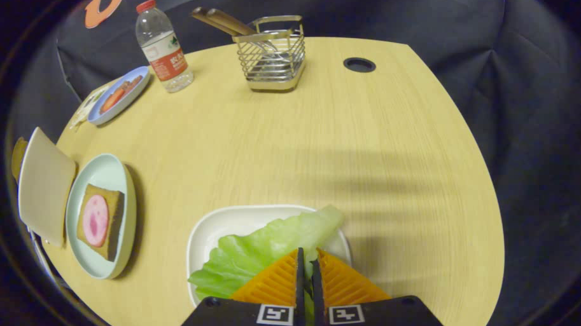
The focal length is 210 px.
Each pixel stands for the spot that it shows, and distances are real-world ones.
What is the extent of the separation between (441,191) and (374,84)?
0.203 meters

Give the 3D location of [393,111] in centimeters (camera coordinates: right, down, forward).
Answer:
(13.3, -7.8, 23.5)

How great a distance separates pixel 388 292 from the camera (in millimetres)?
122

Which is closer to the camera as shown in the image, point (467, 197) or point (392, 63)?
point (467, 197)

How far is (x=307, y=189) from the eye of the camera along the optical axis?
0.619ft

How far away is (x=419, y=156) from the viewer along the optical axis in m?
0.193

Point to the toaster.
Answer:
(45, 185)

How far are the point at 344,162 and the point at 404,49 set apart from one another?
0.386 metres

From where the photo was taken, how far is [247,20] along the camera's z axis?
0.440 m

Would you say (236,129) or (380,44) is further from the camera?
(380,44)

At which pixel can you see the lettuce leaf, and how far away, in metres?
(263, 245), 0.147 metres

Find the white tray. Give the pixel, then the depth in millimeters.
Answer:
(216, 229), 170 millimeters

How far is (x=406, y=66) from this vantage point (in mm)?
297

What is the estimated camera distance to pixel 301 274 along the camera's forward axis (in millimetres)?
101

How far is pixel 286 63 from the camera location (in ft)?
0.811

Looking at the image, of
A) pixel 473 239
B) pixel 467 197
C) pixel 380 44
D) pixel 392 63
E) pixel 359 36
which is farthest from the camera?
pixel 359 36

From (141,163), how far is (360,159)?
28.7cm

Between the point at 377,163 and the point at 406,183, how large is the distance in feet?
0.127

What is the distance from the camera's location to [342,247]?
0.149 metres

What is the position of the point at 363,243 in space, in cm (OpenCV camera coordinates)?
(6.0, 7.8, 15.2)
